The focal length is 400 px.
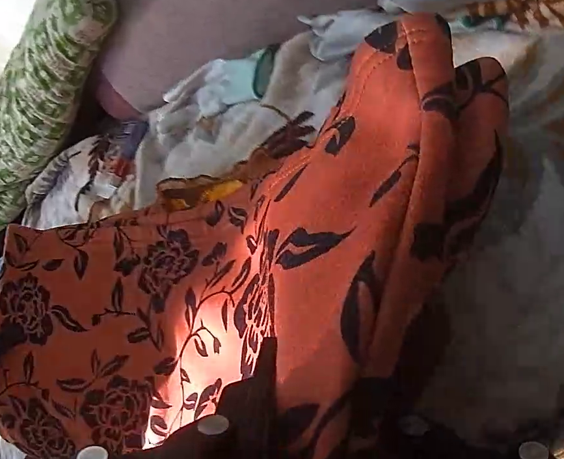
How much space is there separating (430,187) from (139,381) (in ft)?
0.759

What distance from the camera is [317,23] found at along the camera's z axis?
343mm

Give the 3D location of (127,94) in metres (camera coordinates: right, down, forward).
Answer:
(-0.237, -0.206, 0.555)

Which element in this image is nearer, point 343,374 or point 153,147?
point 343,374

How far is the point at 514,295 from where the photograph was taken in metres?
0.188

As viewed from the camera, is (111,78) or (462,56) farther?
(111,78)

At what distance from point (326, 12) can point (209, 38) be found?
0.152 m

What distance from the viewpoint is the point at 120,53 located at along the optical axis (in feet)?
1.641

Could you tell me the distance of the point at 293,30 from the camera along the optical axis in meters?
0.386

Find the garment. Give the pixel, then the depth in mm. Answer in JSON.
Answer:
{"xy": [183, 278], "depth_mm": 265}

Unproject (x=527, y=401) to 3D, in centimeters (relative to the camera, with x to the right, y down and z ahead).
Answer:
(12.3, 8.6, 16.0)

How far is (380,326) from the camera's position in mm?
81

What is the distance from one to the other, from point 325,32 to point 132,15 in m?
0.292

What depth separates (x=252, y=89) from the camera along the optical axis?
1.294 ft

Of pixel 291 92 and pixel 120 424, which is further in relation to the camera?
pixel 291 92

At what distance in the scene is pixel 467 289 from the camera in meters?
0.207

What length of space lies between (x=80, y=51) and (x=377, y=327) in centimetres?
55.0

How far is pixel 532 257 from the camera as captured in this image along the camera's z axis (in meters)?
0.188
